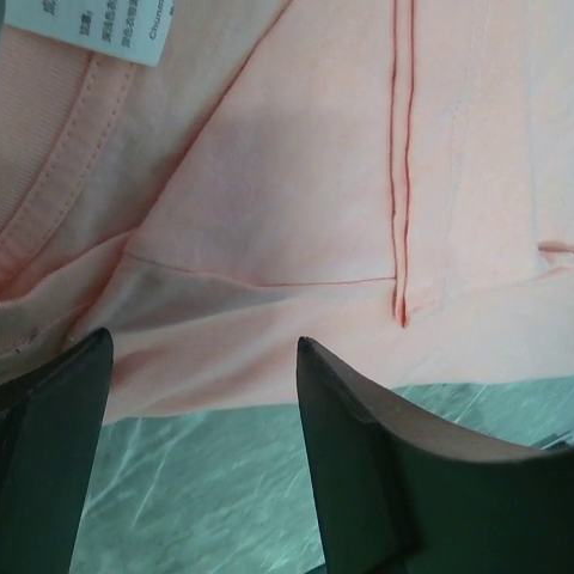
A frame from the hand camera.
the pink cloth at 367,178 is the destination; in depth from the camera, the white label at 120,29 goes farther
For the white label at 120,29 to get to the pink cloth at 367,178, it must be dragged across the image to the right.
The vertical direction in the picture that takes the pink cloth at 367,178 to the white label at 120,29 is up.
